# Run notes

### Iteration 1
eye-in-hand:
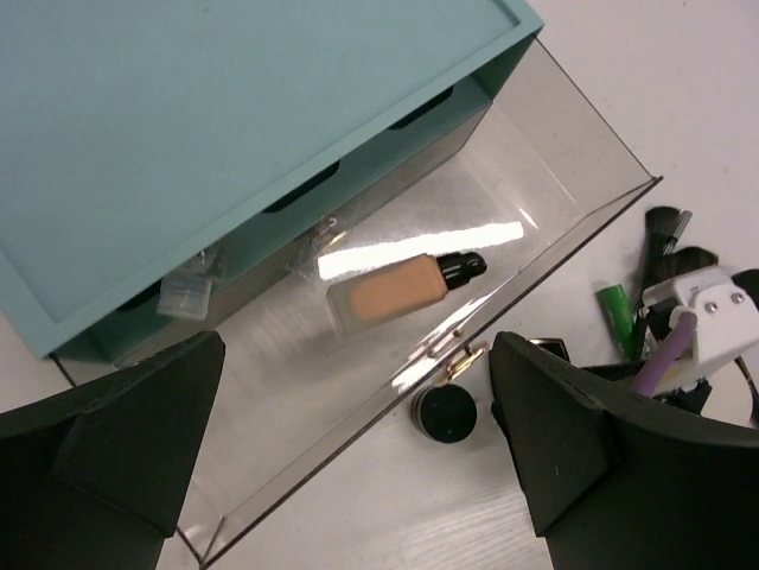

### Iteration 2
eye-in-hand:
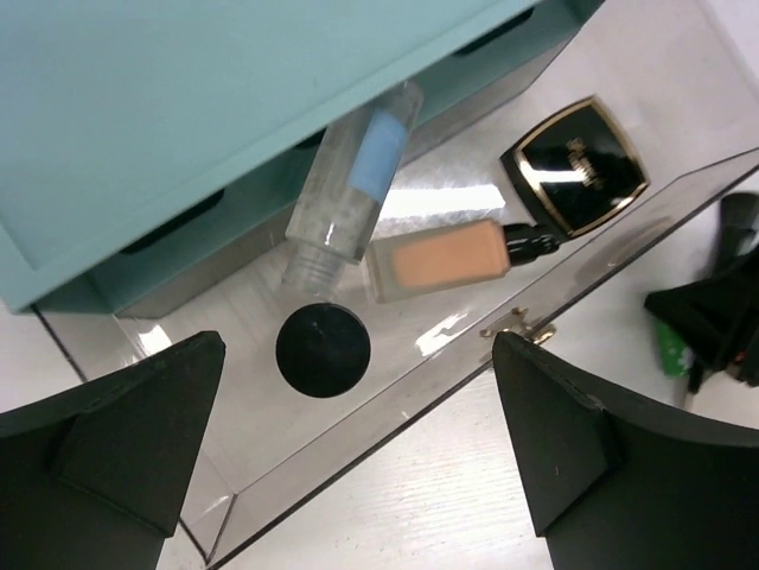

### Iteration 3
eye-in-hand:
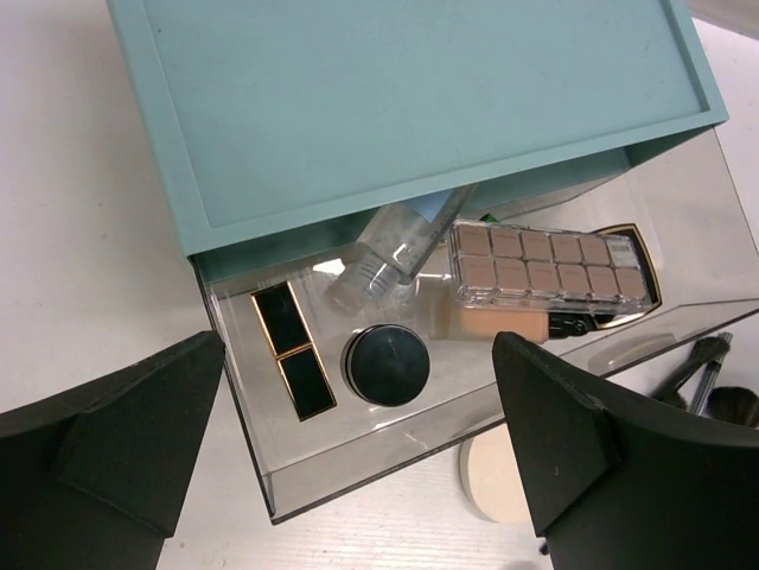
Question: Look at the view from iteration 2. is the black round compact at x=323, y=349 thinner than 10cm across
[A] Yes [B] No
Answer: A

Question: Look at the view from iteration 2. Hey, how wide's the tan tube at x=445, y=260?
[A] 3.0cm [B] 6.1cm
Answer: A

